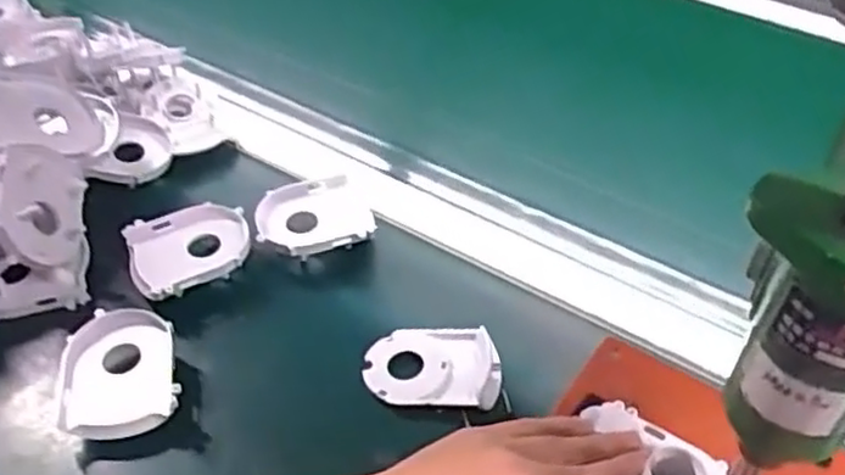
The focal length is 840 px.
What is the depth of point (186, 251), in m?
0.572
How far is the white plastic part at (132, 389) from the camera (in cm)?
51.4
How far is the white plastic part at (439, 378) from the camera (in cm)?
53.2
